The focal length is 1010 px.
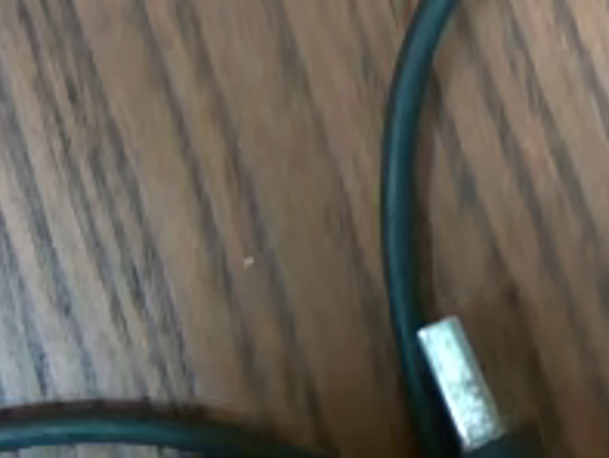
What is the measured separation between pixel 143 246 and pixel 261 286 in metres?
0.012

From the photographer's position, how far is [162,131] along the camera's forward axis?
109mm

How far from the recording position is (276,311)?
4.23 inches

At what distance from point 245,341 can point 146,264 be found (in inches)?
0.50

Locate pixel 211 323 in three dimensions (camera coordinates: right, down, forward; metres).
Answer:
(-0.009, 0.010, 0.108)

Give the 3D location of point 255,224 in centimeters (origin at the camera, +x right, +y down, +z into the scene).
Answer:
(-0.5, -0.1, 10.8)

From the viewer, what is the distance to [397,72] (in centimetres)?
10.5

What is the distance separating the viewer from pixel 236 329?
0.352 feet

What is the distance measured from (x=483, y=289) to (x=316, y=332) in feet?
0.059

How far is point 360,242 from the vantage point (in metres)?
0.108

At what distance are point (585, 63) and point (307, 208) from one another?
3.5 centimetres

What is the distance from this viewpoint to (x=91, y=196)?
109 mm

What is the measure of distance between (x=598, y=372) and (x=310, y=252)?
0.110ft

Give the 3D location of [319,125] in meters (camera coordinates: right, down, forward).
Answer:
(0.002, -0.011, 0.109)

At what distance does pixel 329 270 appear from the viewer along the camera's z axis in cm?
10.8

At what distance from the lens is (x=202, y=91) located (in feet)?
0.360

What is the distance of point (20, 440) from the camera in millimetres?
105

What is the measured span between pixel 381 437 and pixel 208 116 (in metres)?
0.038
